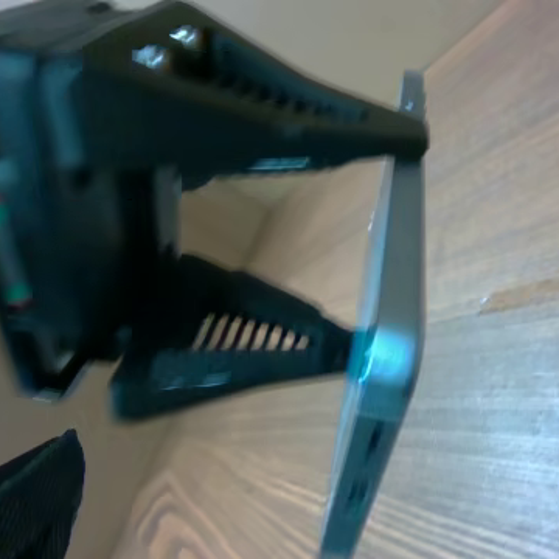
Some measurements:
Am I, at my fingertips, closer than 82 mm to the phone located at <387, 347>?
yes

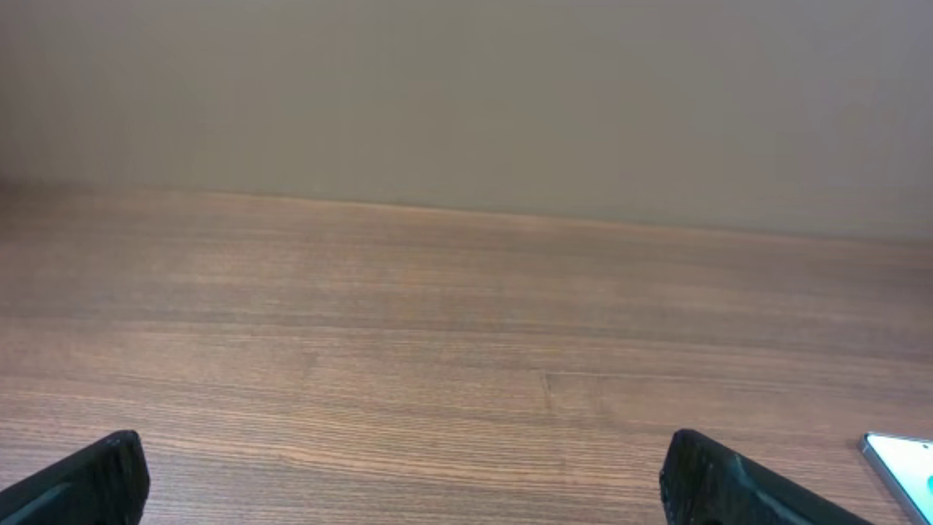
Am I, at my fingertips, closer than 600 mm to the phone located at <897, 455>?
yes

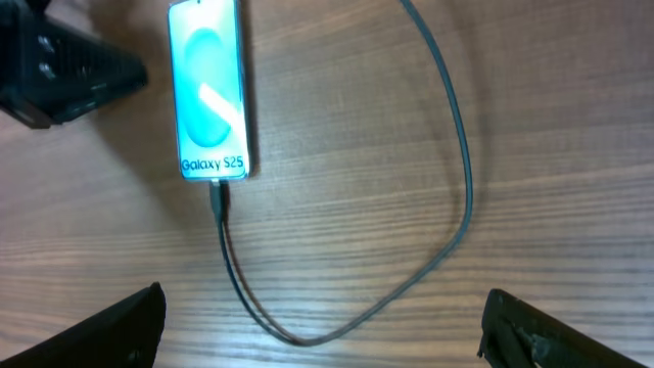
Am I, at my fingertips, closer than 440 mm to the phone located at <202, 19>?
yes

